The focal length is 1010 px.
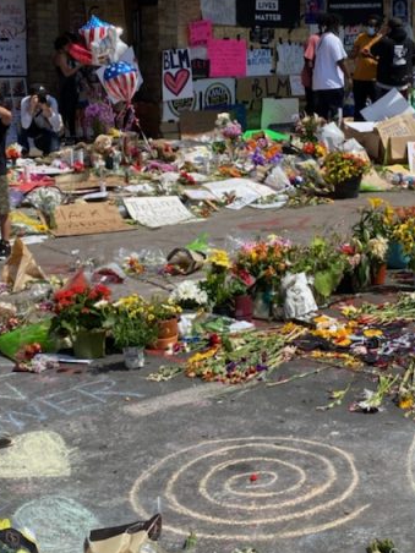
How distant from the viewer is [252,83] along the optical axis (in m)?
16.2

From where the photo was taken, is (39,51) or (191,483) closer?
(191,483)

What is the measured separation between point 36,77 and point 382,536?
11.6m

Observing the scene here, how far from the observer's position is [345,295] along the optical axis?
721 cm

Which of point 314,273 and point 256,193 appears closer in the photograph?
point 314,273

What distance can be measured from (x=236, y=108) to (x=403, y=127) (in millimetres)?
3745

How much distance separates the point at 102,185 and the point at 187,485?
7.67 metres

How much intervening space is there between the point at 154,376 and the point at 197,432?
868mm

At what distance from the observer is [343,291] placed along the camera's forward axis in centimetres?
731

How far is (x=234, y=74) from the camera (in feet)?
52.1

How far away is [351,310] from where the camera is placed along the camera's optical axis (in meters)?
6.65

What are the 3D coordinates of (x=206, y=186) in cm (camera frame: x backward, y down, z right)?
(-1153, -103, -1)

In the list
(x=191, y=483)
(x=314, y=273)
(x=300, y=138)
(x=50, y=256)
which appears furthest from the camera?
(x=300, y=138)

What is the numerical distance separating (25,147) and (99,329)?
319 inches

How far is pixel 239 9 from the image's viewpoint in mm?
15812

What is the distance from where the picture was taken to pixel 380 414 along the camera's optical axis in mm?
5076

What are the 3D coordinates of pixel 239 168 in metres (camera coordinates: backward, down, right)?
(-12.37, -1.34, 0.39)

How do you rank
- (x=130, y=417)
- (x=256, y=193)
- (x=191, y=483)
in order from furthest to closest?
(x=256, y=193)
(x=130, y=417)
(x=191, y=483)

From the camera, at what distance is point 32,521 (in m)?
4.10

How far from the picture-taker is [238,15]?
1583 centimetres

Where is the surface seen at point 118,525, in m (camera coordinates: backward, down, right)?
(-3.98, 0.95, -0.34)

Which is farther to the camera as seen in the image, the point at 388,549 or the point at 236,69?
the point at 236,69

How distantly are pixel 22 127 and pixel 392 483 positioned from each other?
10.2 meters
